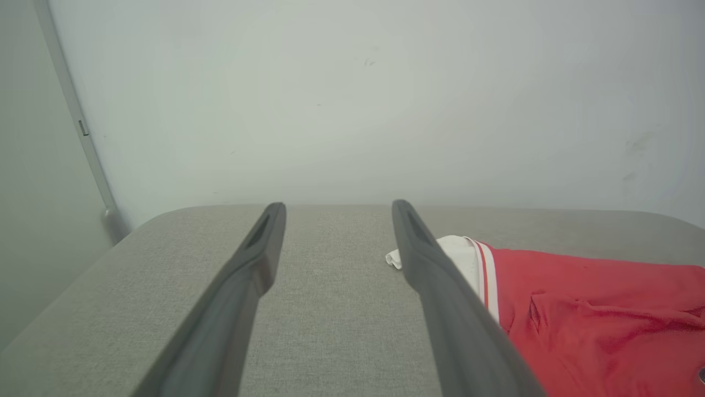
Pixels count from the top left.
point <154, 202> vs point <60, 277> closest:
point <60, 277>
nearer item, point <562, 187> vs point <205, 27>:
point <205, 27>
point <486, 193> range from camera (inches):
28
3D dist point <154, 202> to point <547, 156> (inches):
40
